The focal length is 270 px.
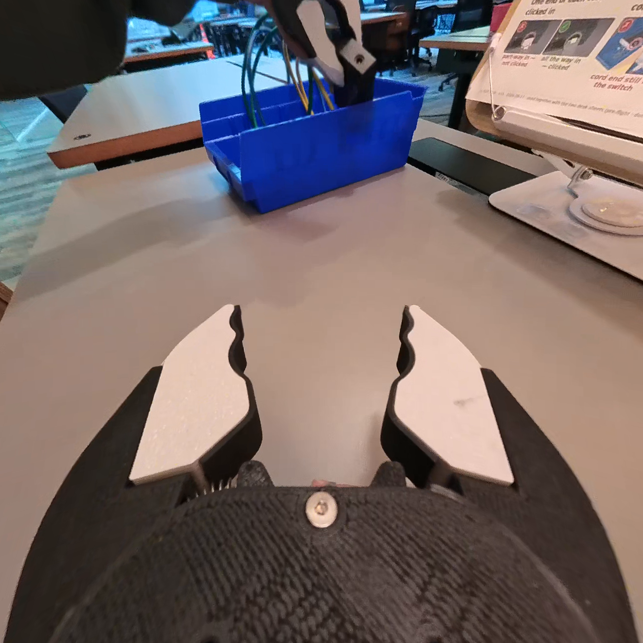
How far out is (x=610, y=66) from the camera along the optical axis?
21.0 centimetres

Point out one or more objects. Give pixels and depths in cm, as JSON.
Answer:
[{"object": "grey table", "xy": [313, 264], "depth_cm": 30.6}, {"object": "instruction sheet", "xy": [574, 45], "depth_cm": 22.7}, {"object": "white stand", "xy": [570, 202], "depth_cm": 33.6}, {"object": "switch", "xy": [358, 73], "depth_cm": 30.9}, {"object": "blue bin", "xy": [313, 153], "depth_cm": 35.9}]

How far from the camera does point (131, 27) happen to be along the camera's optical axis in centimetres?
390.3

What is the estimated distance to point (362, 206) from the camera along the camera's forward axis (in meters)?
0.38

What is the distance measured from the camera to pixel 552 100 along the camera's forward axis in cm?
23.8

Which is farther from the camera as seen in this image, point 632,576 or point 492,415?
point 632,576

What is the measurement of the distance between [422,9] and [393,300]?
5560mm

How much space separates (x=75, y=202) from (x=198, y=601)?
0.64m

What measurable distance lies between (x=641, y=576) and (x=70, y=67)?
0.51 m

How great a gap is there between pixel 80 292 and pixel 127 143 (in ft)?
1.45

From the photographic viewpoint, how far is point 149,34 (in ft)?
13.12

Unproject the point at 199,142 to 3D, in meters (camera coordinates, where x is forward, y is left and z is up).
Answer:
(0.632, 0.285, 0.419)

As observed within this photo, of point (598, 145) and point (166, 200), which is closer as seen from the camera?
point (598, 145)

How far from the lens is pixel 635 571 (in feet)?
0.43

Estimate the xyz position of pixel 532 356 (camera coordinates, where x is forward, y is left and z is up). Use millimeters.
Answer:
(210, -164, -27)

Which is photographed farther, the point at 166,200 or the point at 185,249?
the point at 166,200

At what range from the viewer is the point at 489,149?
47.7 cm

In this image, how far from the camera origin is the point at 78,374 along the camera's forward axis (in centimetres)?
23.3
